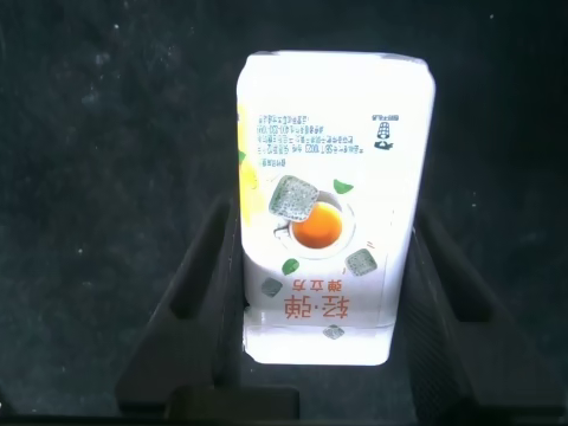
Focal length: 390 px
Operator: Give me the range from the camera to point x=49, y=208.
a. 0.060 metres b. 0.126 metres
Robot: b
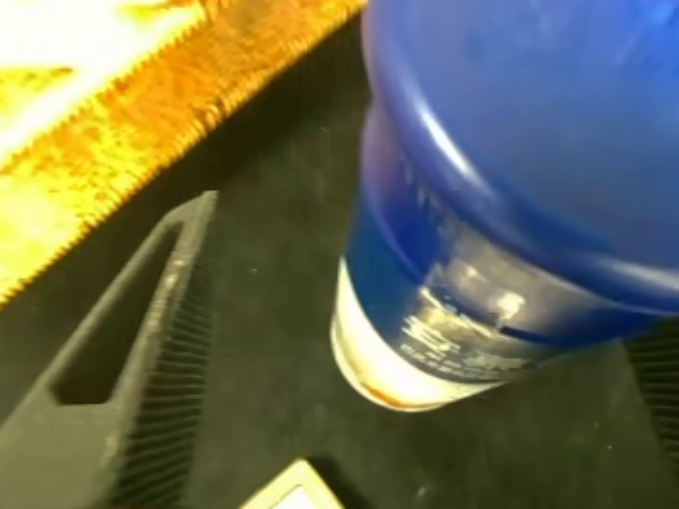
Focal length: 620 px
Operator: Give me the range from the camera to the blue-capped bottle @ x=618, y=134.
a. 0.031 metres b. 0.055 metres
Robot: b
